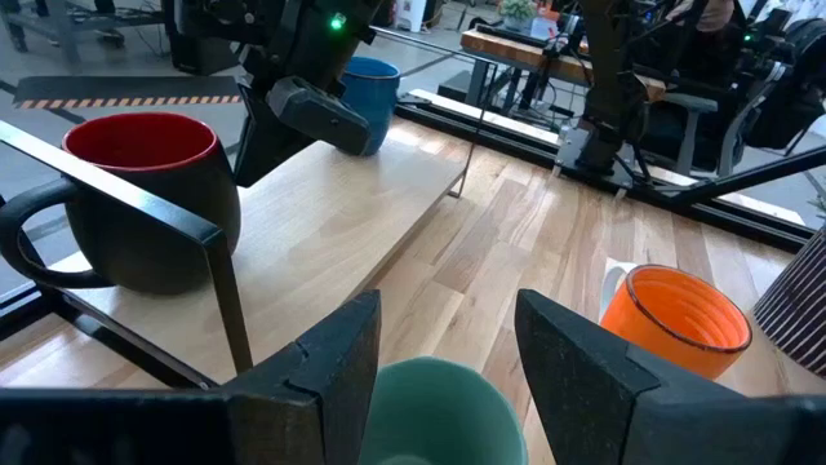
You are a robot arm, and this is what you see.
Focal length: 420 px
**Question:** Suppose the dark mug at (x=159, y=149) gets nudged to the right in the picture; would it end up more centred?
**Answer:** Yes

**Question:** If the dark mug at (x=159, y=149) is tapped gently on its right side as the camera sees it, so it shifts a bit, are the orange mug at (x=675, y=333) and the dark mug at (x=159, y=149) further apart or closer together afterwards?
**Answer:** Further apart

**Question:** If the image were flipped so that up becomes down, which side of the teal green ceramic mug at (x=443, y=421) would the orange mug at (x=675, y=333) be on, left or right?
**Answer:** Right

